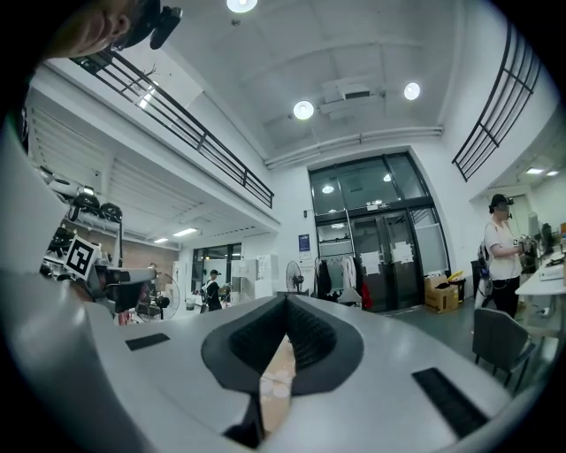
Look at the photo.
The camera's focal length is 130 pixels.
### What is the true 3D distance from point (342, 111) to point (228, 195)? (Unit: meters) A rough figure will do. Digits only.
4.0

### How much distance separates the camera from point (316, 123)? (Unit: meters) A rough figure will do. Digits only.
3.9

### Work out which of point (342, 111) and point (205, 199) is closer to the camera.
point (205, 199)

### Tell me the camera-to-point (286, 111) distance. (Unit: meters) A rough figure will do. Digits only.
3.5

